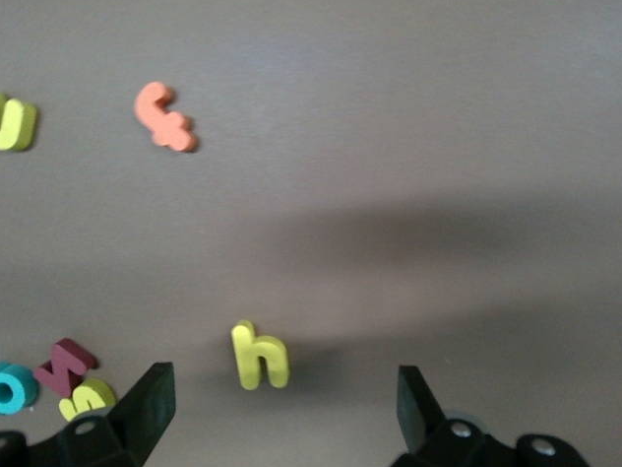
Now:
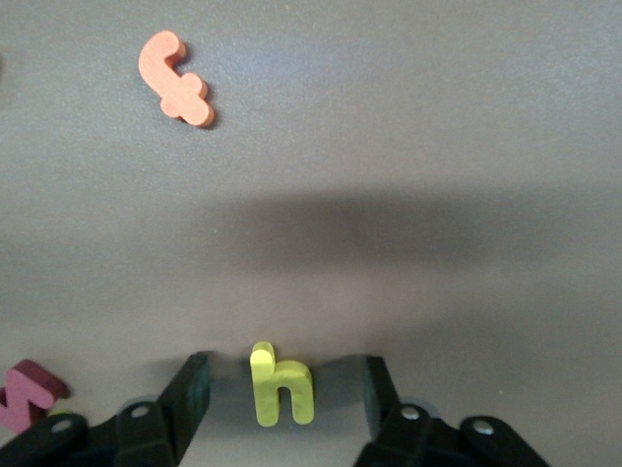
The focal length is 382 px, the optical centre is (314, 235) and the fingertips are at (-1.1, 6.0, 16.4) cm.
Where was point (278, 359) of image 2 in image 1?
[257, 334]
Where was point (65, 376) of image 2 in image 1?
[94, 351]
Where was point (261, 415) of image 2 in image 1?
[244, 379]
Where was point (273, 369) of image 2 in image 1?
[251, 341]
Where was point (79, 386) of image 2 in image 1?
[105, 359]
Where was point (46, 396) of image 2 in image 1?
[81, 366]
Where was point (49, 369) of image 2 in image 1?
[83, 346]
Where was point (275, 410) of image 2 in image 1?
[255, 375]
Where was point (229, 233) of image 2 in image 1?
[213, 233]
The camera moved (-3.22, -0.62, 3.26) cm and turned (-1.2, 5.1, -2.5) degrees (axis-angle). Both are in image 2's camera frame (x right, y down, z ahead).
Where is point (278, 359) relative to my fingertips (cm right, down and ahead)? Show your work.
Same point in image 1: (257, 334)
Lens distortion: small
Corrected for the turn = (257, 334) rotated by (1.2, -5.1, 2.5) degrees = (218, 324)
Shift in x = 218 - 278 = -60 px
Pixels from centre = 218 - 314 = -96 px
Depth = (focal length * move right - pixels from centre * move ahead) / shift = (382 * (-3.22) - (-96) * 3.26) / (-60) = (-1230.04 - (-312.96)) / (-60) = -917.08 / (-60) = 15.3 cm
Right of the camera = (x - centre x) * depth / focal length = (278 - 314) * 15.3 / 382 = -1.4 cm
Down from the camera = (y - centre y) * depth / focal length = (359 - 235) * 15.3 / 382 = 5.0 cm
Offset = (right, down, depth) - fingertips = (-1.4, 5.0, 15.3) - (-1.1, 6.0, 16.4) = (-0.3, -1.0, -1.1) cm
Between the fingers? maybe
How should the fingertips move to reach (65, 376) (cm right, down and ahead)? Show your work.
Same point in image 1: (94, 351)
Lens distortion: small
Corrected for the turn = (94, 351) rotated by (1.2, -5.1, 2.5) degrees = (43, 338)
Shift in y = 338 - 376 = -38 px
Pixels from centre = 338 - 235 = 103 px
Depth = (focal length * move down - pixels from centre * move ahead) / shift = (382 * (-0.62) - 103 * 3.26) / (-38) = (-236.84 - 335.78) / (-38) = -572.62 / (-38) = 15.1 cm
Right of the camera ≈ -10.0 cm
Down from the camera ≈ 5.7 cm
Offset = (right, down, depth) - fingertips = (-10.0, 5.7, 15.1) - (-1.1, 6.0, 16.4) = (-8.9, -0.3, -1.3) cm
Between the fingers? no
